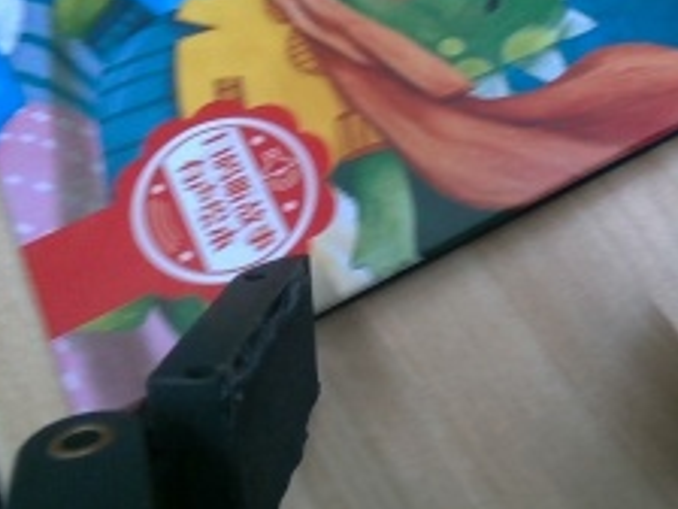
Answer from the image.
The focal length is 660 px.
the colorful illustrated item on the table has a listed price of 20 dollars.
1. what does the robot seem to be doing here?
it seems to be reaching toward a colorful illustrated book or box lying on a surface.
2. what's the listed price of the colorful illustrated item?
20 dollars
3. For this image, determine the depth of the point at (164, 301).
From the look of it, the point at (164, 301) is 111 millimetres from the camera.
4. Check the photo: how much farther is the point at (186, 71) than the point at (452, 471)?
The point at (186, 71) is more remote from the camera than the point at (452, 471) by 27 millimetres.
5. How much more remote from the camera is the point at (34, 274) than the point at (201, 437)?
The distance from the camera to the point at (34, 274) minus the distance to the point at (201, 437) comes out to 52 millimetres.
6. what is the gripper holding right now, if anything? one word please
nothing
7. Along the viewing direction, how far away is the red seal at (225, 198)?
Along the camera's viewing axis, the red seal at (225, 198) is 116 millimetres out.
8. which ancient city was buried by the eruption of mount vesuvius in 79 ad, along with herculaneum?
pompeii
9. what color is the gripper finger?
the gripper finger is black.
